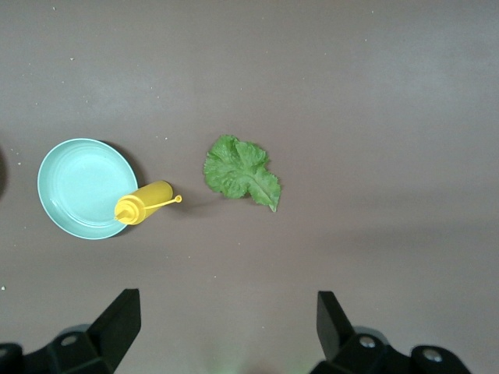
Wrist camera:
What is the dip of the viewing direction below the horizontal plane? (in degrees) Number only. 79
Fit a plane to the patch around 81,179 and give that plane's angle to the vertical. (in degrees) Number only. 89
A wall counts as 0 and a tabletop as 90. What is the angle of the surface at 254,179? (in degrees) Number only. 71
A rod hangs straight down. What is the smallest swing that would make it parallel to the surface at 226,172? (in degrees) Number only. 84
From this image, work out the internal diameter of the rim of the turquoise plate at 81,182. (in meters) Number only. 0.179
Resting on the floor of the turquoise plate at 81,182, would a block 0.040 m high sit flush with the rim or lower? no
